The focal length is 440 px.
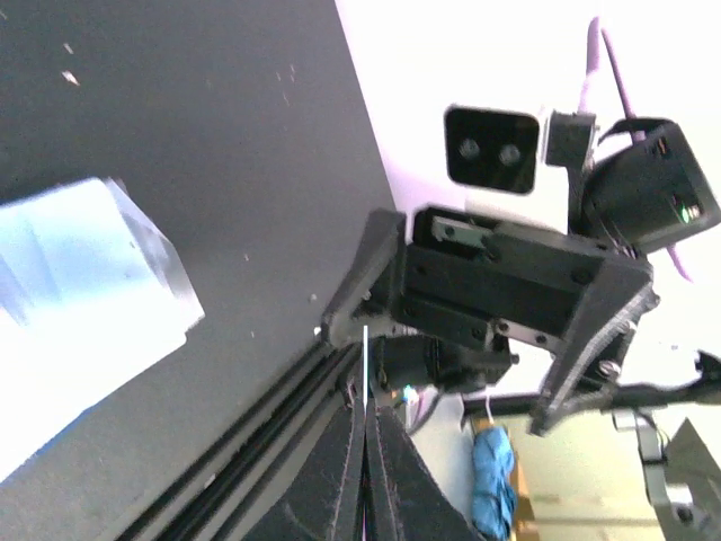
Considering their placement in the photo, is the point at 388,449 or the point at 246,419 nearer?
the point at 388,449

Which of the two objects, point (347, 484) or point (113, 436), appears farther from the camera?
point (113, 436)

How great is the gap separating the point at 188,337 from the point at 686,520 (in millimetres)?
933

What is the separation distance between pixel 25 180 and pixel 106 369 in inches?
3.86

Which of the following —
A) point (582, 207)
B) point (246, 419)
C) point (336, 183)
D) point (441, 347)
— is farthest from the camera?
point (336, 183)

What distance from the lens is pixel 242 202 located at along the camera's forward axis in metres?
0.359

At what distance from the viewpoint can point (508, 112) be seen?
17.8cm

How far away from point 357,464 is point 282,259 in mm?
338

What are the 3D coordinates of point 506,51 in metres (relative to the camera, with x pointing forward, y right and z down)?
(0.656, 0.217, -0.334)

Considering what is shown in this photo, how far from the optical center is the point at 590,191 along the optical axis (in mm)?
243

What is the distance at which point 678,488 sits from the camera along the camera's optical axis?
771 millimetres

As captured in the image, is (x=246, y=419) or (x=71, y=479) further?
(x=246, y=419)

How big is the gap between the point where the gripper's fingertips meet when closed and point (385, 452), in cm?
2.7

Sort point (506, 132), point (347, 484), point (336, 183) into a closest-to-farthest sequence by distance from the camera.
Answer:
point (347, 484)
point (506, 132)
point (336, 183)

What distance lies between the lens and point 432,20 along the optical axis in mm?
681

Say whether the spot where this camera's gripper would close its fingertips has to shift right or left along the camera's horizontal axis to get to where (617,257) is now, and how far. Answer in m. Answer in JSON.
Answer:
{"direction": "right", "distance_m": 0.107}

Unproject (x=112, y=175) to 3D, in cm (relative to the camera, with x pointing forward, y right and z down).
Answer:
(25.3, -14.4, -5.7)

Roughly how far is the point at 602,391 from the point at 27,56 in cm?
31.5

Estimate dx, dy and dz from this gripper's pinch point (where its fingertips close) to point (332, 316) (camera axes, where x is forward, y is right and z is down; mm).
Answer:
(85, -12, -16)

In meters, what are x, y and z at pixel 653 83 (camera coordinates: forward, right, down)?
(0.593, 0.397, -0.258)

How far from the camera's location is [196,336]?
0.286 m

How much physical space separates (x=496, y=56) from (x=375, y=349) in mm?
482

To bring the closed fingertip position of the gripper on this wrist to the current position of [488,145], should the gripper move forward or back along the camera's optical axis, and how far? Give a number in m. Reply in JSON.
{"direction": "forward", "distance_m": 0.095}

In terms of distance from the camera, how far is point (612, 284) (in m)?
0.172

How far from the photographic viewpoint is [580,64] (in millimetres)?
627

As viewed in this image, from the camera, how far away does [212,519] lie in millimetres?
267

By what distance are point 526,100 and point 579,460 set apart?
3.244 metres
